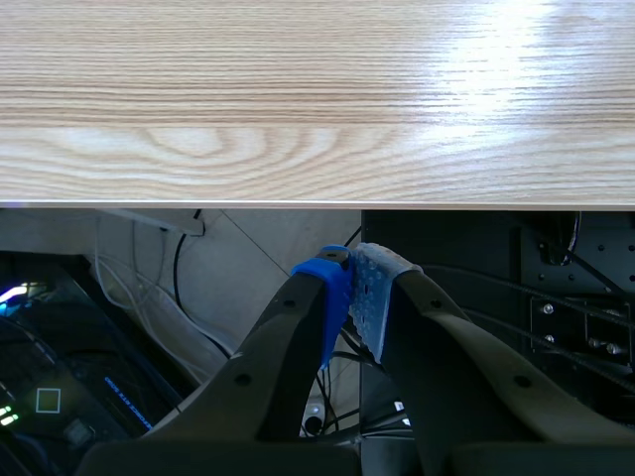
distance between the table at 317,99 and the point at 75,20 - 12 centimetres
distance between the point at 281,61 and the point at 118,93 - 8 centimetres
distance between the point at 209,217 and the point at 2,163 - 75 centimetres
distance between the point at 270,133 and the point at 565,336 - 36 centimetres
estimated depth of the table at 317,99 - 18 centimetres
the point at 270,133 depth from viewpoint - 18 centimetres
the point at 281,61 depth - 18 centimetres
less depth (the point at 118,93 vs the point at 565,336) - the point at 118,93
